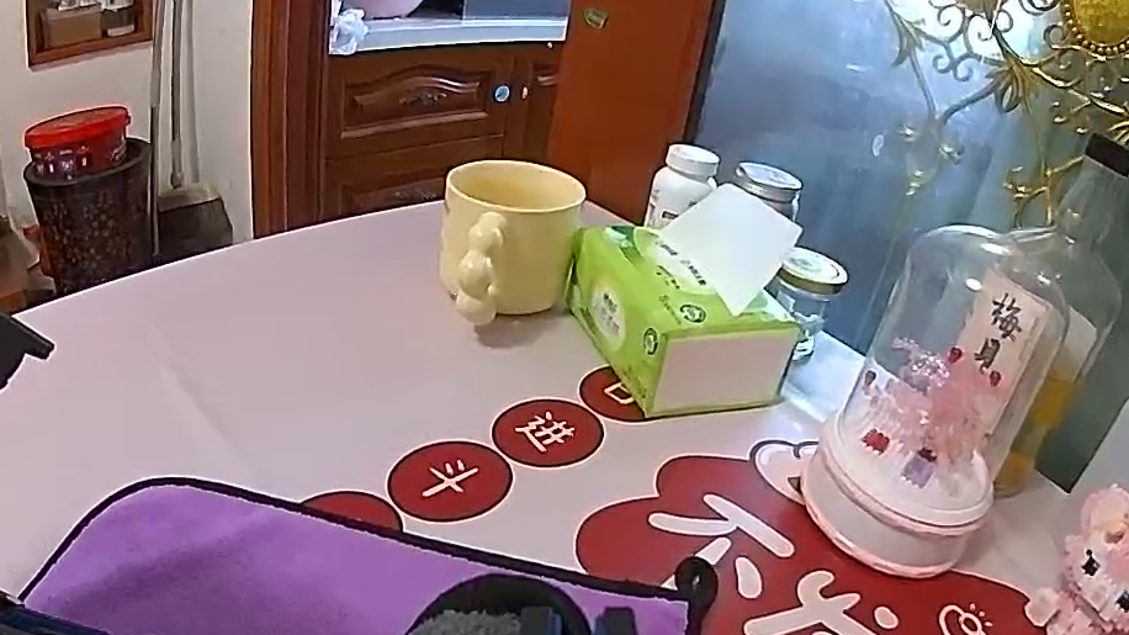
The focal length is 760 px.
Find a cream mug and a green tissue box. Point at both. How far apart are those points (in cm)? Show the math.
Cream mug: at (512, 215), depth ~ 44.8 cm
Green tissue box: at (669, 337), depth ~ 40.8 cm
Offset in the image plane ~ 12.1 cm
Depth offset = 44.8 - 40.8 = 4.0 cm
Straight-line distance = sqrt(offset in the image plane**2 + depth offset**2) = sqrt(12.1**2 + 4.0**2) = 12.7 cm
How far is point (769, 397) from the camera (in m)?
0.469
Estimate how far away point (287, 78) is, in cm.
109.3
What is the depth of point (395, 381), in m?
0.431
